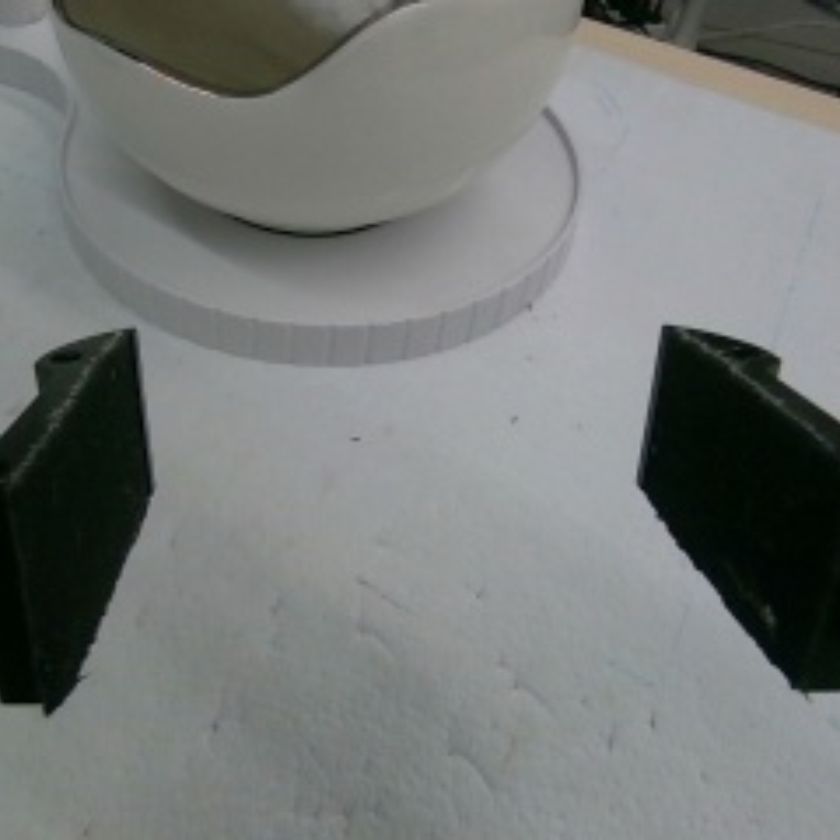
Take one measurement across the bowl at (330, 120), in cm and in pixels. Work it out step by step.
Physical span ~ 10.6 cm
Edges: (99, 117), (533, 117)
Span in pixels = 533 - 99 = 434 px
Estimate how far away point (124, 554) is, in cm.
9.7
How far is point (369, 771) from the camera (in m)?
0.14
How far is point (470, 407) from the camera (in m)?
0.20
